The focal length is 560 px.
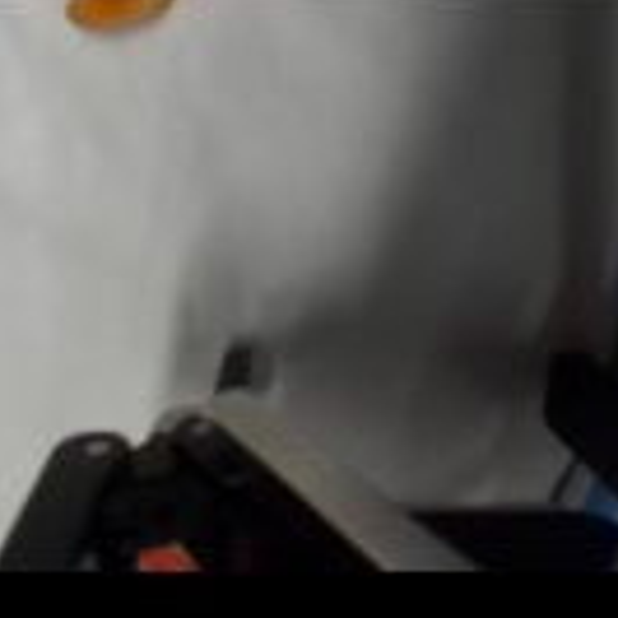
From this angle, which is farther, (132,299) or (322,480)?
(132,299)

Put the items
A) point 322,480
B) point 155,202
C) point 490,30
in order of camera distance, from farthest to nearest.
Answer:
point 155,202 → point 490,30 → point 322,480

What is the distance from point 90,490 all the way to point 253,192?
0.269 ft

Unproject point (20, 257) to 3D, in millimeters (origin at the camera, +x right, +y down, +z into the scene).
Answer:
(-81, -14, 155)

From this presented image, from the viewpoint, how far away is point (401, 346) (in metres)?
0.15

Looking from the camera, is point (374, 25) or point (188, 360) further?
point (188, 360)

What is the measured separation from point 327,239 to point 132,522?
0.08 m

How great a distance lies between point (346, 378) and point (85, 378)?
0.254 feet

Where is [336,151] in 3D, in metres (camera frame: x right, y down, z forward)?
(0.007, -0.039, 0.138)

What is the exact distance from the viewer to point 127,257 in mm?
152

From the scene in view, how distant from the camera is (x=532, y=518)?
88 mm

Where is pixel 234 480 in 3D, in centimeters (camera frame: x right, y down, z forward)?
(-1.3, 2.9, 9.5)

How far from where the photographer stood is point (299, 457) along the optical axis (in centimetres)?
9.4

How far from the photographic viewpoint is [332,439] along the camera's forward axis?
0.17 meters

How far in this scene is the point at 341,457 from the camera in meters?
0.17

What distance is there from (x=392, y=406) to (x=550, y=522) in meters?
0.07

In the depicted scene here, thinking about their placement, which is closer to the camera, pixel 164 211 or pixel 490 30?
pixel 490 30

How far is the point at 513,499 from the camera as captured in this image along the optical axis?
0.17 meters

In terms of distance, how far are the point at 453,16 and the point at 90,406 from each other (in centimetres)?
14.5

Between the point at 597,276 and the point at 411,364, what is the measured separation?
0.168 ft

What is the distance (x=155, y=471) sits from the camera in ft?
0.34

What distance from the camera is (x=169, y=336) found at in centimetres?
15.9

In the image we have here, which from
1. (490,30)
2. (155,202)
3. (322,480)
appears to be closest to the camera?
(322,480)
